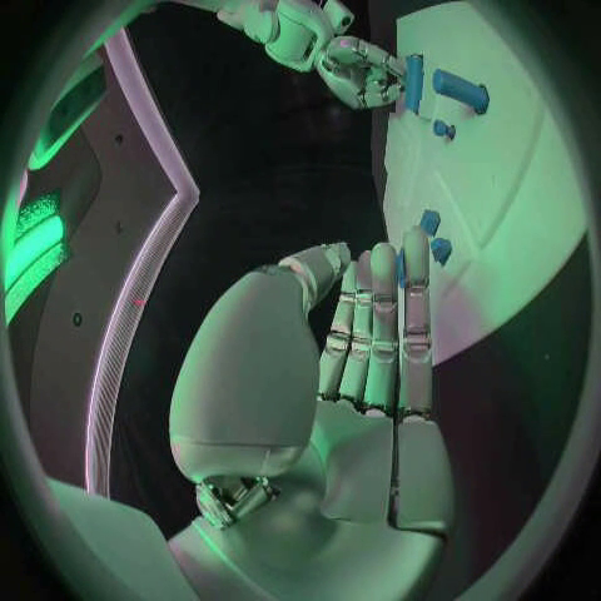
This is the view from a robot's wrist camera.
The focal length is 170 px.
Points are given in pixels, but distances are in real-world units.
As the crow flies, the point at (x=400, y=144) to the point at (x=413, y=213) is 0.126 meters.
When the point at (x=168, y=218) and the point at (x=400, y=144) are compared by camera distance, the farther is the point at (x=168, y=218).
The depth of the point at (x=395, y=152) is 0.263 meters.
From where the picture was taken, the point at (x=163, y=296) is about 1.034 meters away.
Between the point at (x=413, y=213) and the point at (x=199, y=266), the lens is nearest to the point at (x=413, y=213).
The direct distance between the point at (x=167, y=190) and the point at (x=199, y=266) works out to 0.960 meters.
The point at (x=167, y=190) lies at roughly 1.211 meters from the camera.
